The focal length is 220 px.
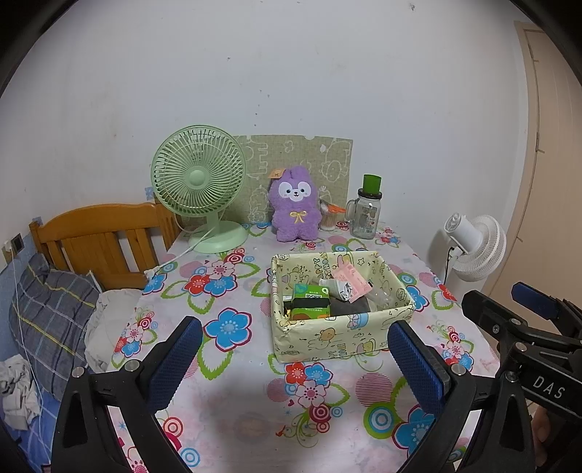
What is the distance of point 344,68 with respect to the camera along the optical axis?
0.495 meters

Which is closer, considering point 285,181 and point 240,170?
point 240,170

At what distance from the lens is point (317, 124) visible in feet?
1.941

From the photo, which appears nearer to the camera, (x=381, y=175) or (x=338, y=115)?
(x=338, y=115)

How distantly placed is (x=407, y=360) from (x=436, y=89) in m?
0.921

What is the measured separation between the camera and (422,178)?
2.326ft

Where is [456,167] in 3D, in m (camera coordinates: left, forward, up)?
(-0.674, 0.693, 0.358)

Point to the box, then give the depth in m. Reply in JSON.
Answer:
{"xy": [338, 338], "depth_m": 0.271}

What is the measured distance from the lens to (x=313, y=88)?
1.737ft

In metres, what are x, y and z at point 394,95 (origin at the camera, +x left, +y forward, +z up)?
(-0.333, 0.546, 0.525)

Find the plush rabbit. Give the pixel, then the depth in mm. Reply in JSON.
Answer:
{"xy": [294, 209], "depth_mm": 599}

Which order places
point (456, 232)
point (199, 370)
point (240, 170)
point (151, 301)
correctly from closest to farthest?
point (199, 370), point (151, 301), point (240, 170), point (456, 232)

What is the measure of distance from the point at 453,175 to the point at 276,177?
28.56 inches

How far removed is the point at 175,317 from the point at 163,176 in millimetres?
297

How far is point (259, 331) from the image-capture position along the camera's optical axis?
35.8 cm

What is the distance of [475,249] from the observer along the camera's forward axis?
651 mm

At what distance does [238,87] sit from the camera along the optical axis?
0.503 meters

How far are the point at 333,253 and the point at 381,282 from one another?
3.89 inches

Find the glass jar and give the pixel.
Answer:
(366,215)

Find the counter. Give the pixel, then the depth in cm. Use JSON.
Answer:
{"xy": [236, 418], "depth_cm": 22.5}

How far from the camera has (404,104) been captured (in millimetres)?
564
